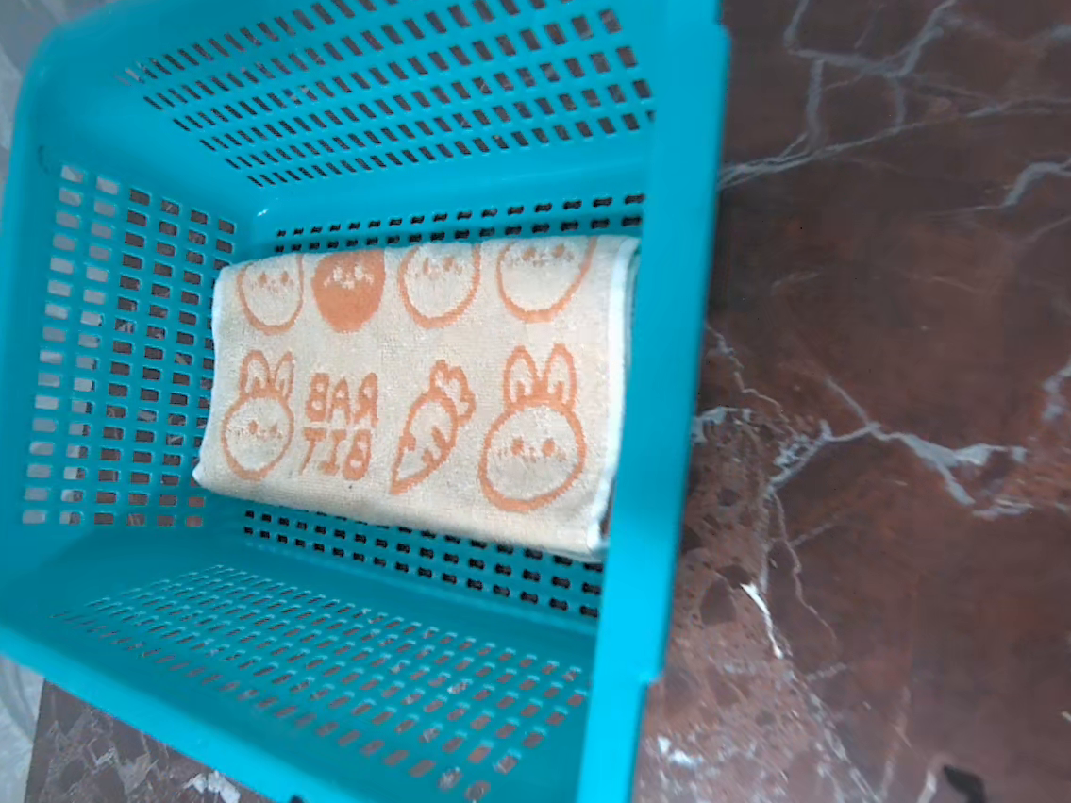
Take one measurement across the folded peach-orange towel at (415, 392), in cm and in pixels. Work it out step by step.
Actual size ≈ 12.1 cm
Opposite edges: (400, 525), (433, 243)
Size in the image = √((433 - 400)² + (525 - 243)²) = 284 px
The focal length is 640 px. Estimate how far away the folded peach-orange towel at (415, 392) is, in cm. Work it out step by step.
Depth = focal length × actual size / size in the image = 640 × 12.1 / 284 = 27.3 cm
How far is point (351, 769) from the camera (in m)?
0.192
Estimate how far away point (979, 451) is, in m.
0.208
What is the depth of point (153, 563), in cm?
33.8
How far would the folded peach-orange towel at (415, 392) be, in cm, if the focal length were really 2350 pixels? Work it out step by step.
Depth = focal length × actual size / size in the image = 2350 × 12.1 / 284 = 100.1 cm
